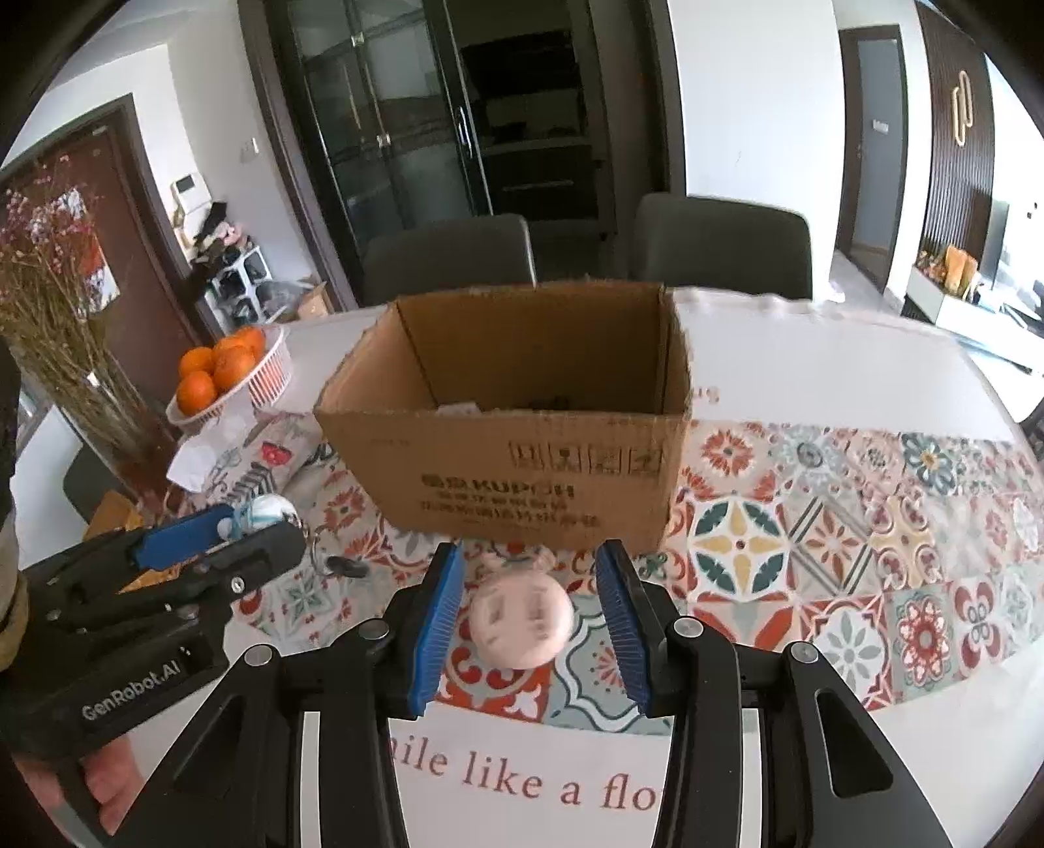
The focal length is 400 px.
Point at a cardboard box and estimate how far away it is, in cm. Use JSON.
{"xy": [574, 375], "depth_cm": 35.5}
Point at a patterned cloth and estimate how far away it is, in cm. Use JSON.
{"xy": [832, 554], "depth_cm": 25.7}
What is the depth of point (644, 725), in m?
0.21
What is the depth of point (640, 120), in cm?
106.3
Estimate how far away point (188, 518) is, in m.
0.13
